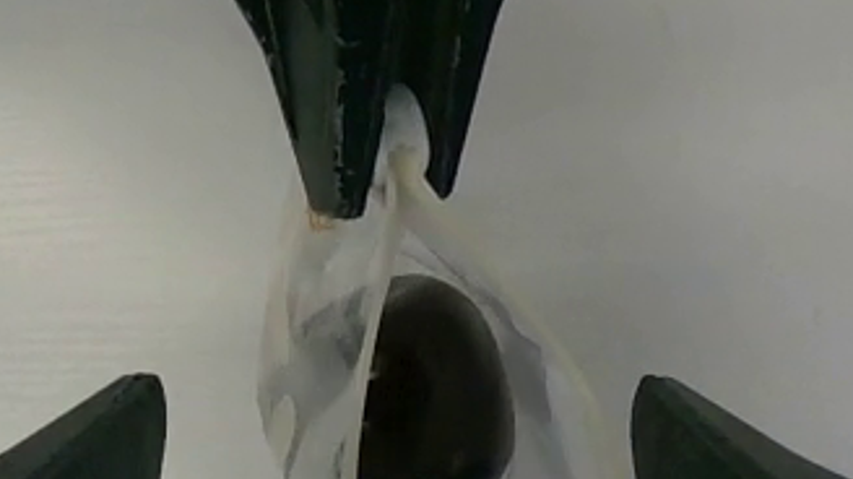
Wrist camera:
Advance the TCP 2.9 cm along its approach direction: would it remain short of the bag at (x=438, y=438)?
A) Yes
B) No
B)
